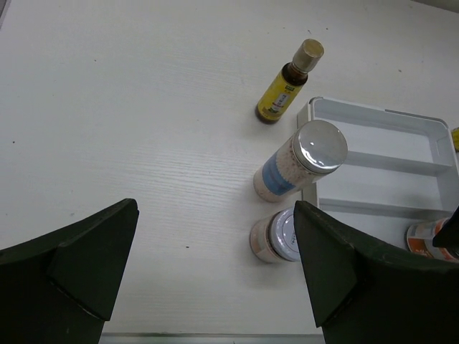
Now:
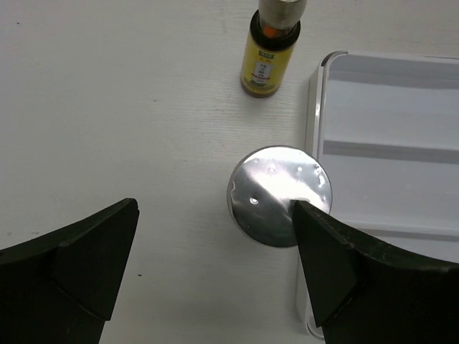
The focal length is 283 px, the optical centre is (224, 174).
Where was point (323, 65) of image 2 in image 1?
[310, 103]
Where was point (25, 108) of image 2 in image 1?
[95, 117]
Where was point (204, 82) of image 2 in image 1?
[231, 112]
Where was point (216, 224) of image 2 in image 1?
[245, 207]
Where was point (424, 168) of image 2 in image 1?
[369, 171]
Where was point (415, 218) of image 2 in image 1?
[370, 203]
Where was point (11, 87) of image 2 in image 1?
[85, 101]
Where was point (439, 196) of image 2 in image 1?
[380, 188]
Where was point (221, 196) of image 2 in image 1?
[247, 187]
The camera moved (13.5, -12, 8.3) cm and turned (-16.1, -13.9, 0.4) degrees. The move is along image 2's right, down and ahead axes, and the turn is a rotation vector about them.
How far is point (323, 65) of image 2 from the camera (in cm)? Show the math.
In image 1: (310, 103)
Lens distortion: small
Without the rotation = (310, 103) rotated by (16.1, 13.9, -0.4) degrees = (410, -8)
Parallax in x = 410 - 323 = 87 px
Pixels from centre = 410 - 224 = 186 px
Depth = (focal length * move right - pixels from centre * move ahead) / parallax = (283 * 13.5 - 186 * 8.3) / 87 = (3820.5 - 1543.8) / 87 = 2276.7 / 87 = 26.2 cm
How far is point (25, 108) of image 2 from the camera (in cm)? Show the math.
In image 1: (95, 117)
Lens distortion: small
Without the rotation = (95, 117) rotated by (16.1, 13.9, -0.4) degrees = (162, 36)
Parallax in x = 162 - 25 = 137 px
Pixels from centre = 162 - 224 = -62 px
Depth = (focal length * move right - pixels from centre * move ahead) / parallax = (283 * 13.5 - (-62) * 8.3) / 137 = (3820.5 - (-514.6)) / 137 = 4335.1 / 137 = 31.6 cm
